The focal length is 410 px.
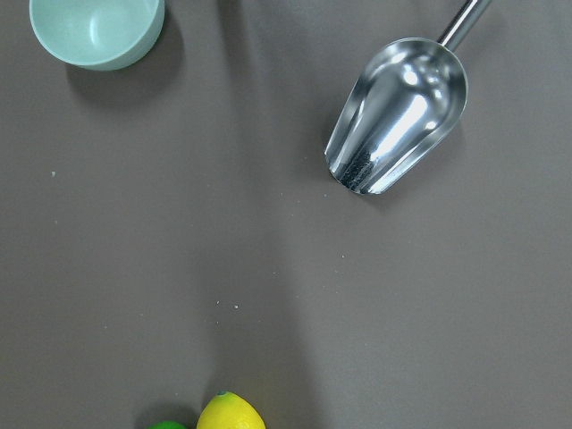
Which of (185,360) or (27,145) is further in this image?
(27,145)

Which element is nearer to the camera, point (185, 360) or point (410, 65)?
point (410, 65)

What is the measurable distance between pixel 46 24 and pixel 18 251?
0.785ft

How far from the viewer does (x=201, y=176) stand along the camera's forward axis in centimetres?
42.9

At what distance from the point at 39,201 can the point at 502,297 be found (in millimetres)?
484

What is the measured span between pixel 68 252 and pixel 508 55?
49.1cm

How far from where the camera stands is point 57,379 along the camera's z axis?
0.433 meters

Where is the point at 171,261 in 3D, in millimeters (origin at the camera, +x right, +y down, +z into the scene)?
(-120, 50, 427)

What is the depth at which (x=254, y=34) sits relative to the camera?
0.433 metres

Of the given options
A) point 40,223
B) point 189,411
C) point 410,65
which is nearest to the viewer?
point 410,65

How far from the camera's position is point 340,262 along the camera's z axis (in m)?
0.406

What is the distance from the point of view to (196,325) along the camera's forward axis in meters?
0.419

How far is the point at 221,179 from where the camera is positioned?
0.427 m

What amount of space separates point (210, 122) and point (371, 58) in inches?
6.96

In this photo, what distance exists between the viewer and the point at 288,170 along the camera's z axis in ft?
1.374

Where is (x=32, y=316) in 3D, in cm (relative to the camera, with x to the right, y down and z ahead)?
(-27.3, 11.1, 44.1)

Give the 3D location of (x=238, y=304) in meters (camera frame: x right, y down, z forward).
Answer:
(-0.049, 0.092, 0.416)

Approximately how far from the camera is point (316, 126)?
0.418 meters

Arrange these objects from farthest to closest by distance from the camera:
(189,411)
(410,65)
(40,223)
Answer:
(40,223) > (189,411) > (410,65)

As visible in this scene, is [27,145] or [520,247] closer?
[520,247]

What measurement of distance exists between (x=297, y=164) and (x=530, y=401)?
0.311 meters

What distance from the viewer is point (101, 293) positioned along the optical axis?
0.434 metres

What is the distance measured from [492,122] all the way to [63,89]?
1.479 ft
